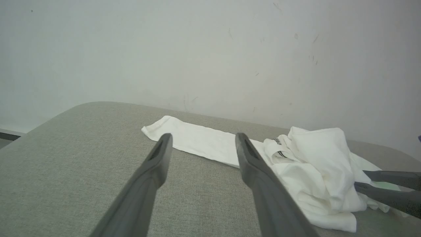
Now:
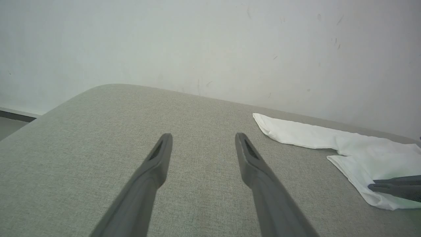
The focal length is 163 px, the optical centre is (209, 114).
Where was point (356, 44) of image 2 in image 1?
[332, 61]
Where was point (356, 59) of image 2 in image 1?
[333, 74]
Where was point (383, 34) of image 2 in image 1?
[357, 51]
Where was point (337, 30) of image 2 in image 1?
[314, 48]
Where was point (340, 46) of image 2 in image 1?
[318, 63]
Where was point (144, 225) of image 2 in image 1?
on the gripper
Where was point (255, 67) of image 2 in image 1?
[239, 83]
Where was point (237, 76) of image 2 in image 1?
[222, 92]
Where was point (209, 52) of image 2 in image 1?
[193, 70]
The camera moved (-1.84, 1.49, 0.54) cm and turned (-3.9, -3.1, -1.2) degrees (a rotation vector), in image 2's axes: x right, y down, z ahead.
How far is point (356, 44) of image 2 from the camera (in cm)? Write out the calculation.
Match in image 1: (332, 61)
Lens distortion: too large to triangulate
Depth by eye: about 47.0 cm
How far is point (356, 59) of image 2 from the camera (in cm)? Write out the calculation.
Match in image 1: (333, 74)
Lens distortion: too large to triangulate
Depth by eye: about 49.1 cm
